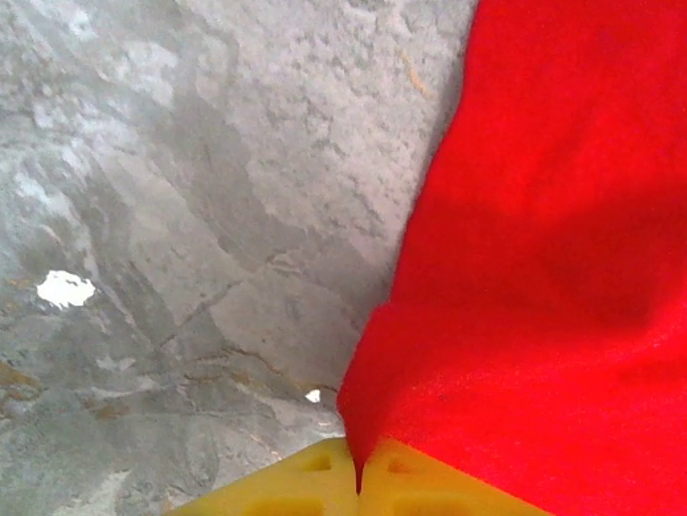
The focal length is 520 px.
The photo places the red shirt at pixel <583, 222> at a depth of 12.0 cm.
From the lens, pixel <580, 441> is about 13.2 cm away.
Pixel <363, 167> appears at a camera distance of 10.8 cm.
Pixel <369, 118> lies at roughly 10.6 cm from the camera.
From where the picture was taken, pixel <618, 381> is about 12.7 cm away.
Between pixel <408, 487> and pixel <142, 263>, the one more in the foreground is pixel <408, 487>.
